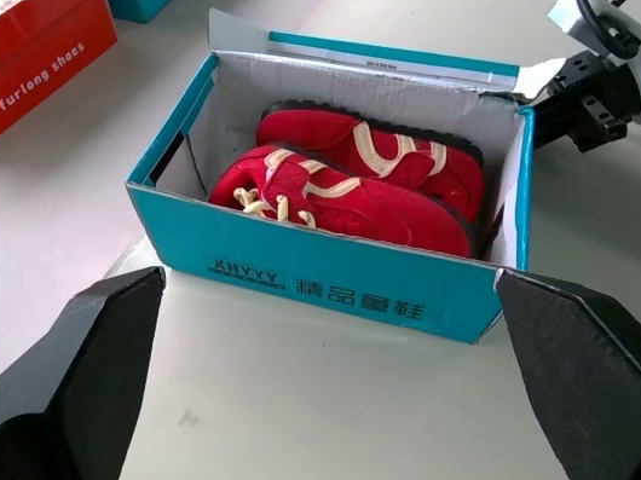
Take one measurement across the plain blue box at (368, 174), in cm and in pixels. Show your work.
Actual size ≈ 21.8 cm
Edges: (164, 125), (528, 213)
Apparent size = √((528 - 164)² + (213 - 125)²) = 374 px
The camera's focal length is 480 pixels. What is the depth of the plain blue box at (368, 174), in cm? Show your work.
Distance = focal length · actual size / apparent size = 480 · 21.8 / 374 = 28.0 cm
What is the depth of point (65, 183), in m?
0.399
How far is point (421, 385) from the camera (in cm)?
28.9
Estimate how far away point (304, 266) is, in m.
0.285
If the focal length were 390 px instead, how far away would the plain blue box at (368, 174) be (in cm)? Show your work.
Distance = focal length · actual size / apparent size = 390 · 21.8 / 374 = 22.7 cm
